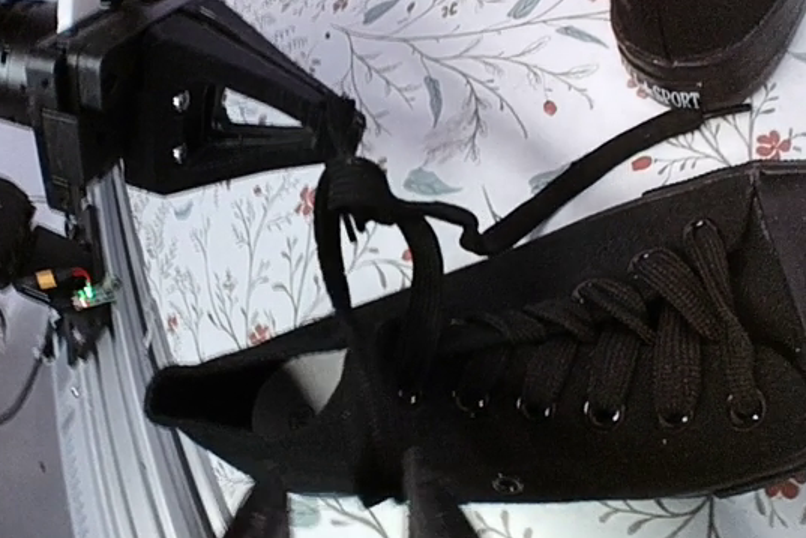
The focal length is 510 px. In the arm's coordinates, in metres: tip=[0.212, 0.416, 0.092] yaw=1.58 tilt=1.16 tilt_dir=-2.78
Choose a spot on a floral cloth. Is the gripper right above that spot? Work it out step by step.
Floral cloth: pixel (457, 15)
Where the gripper would land: (508, 485)
Gap right in the image ≈ 0.021 m (as if seen from straight overhead; perspective puts the point's pixel left of the landing spot)
Gap up in the image ≈ 0.227 m
Image right, in the arm's axes = (cos(yaw), sin(yaw)) = (cos(1.58), sin(1.58)) = (-0.009, 1.000)
Image up, in the arm's axes = (-sin(yaw), cos(yaw)) = (-1.000, -0.009)
Move = gap right × image right + gap up × image up = 0.021 × (-0.009, 1.000) + 0.227 × (-1.000, -0.009) = (-0.227, 0.019) m
Goal = tip + move = (0.212, 0.416) + (-0.227, 0.019) = (-0.015, 0.435) m
Distance to move = √((-0.227)² + 0.019²) = 0.228 m
Lined up (within 0.02 m)? 0.228 ≥ 0.02, so no
